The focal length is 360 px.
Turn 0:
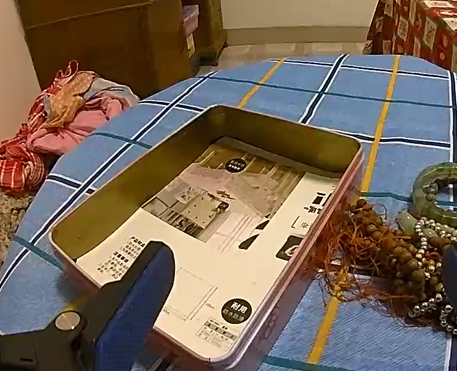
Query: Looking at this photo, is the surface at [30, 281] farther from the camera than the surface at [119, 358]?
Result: Yes.
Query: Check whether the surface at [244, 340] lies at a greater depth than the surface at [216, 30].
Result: No.
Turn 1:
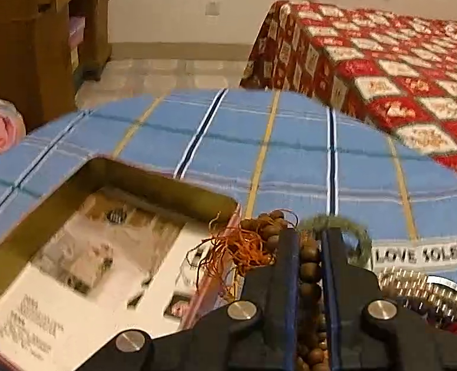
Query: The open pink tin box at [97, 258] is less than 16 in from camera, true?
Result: Yes.
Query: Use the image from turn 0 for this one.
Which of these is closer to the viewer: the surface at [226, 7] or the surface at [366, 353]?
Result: The surface at [366, 353].
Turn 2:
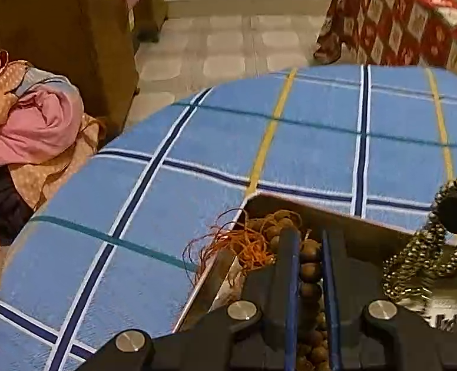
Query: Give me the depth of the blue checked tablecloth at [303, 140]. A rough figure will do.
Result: Roughly 12 in.
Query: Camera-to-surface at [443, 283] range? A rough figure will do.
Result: Roughly 7 in.
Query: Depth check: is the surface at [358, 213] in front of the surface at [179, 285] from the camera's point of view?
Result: No.
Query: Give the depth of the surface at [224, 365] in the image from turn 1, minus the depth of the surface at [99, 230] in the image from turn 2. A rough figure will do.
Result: -7 in.
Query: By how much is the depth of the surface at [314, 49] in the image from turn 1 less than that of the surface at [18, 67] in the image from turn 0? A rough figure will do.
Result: 13 in.
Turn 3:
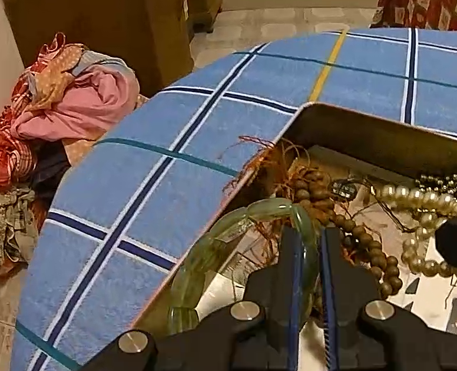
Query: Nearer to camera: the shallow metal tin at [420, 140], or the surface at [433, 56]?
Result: The shallow metal tin at [420, 140].
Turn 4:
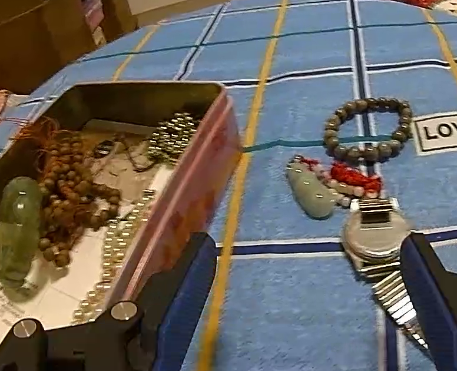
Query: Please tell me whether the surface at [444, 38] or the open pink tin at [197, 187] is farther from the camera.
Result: The surface at [444, 38].
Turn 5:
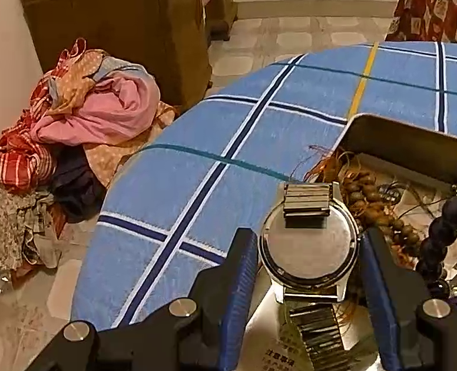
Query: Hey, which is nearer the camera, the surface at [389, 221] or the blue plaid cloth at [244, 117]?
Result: The surface at [389, 221].
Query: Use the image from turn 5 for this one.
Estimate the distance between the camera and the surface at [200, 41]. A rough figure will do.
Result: Roughly 52 in.
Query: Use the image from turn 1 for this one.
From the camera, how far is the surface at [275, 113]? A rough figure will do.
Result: Roughly 19 in.
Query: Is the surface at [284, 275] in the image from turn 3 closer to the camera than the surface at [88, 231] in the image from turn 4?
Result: Yes.
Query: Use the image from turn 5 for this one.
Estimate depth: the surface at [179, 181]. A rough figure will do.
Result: Roughly 10 in.
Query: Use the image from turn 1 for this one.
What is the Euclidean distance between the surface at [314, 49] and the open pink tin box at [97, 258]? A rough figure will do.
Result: Roughly 31 in.
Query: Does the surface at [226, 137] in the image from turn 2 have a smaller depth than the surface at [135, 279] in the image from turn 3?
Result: No.
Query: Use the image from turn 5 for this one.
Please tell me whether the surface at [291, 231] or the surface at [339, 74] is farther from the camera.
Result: The surface at [339, 74].
